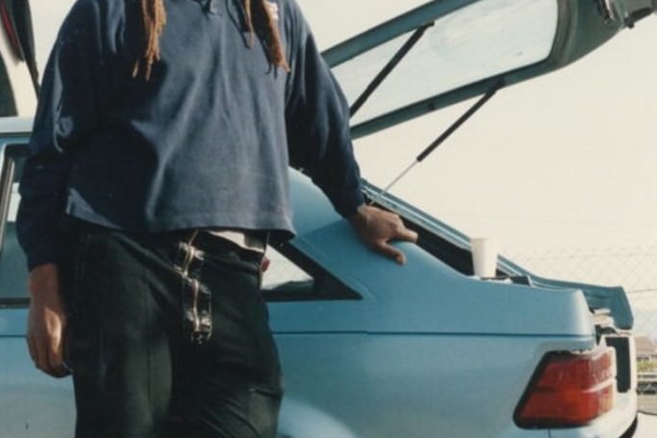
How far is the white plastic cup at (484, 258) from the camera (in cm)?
344.3
